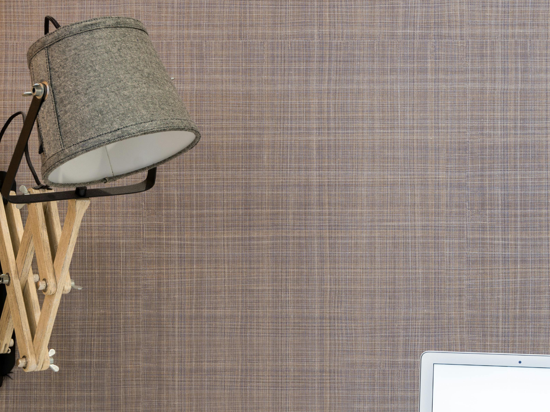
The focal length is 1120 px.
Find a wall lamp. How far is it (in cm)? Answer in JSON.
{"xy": [79, 155], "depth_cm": 152.7}
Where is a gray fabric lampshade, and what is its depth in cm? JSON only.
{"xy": [106, 102], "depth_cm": 148.8}
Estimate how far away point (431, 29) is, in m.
1.852
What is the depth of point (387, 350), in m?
1.856
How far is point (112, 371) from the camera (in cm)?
186.8
